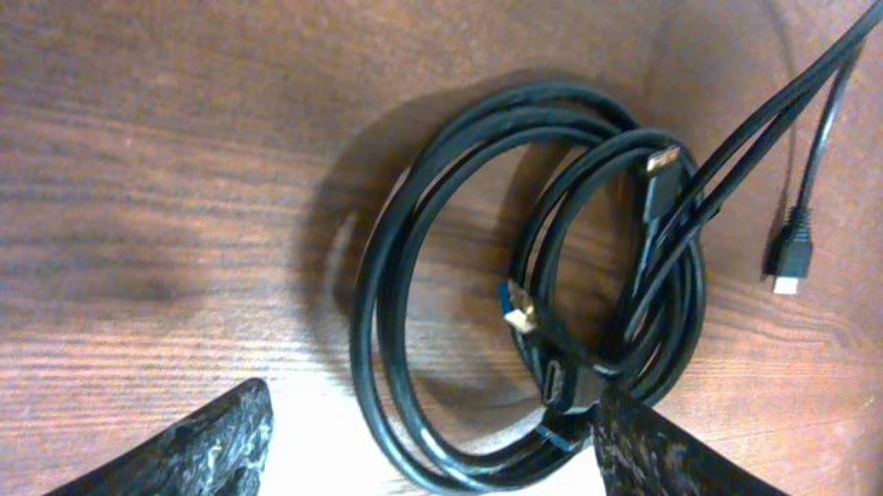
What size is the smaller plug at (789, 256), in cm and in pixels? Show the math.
True size ≈ 5.0 cm
Edges: (789, 215), (789, 294)
Size in the image = 294 - 215 = 79 px
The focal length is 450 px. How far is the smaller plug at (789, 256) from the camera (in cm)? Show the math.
Distance from the camera = focal length * true size / size in the image = 450 * 5.0 / 79 = 28.5 cm
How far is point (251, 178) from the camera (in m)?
0.11
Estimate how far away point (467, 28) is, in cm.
13.3
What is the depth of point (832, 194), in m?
0.31
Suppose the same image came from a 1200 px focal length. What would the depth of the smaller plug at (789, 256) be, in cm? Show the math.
Distance from the camera = focal length * true size / size in the image = 1200 * 5.0 / 79 = 75.9 cm
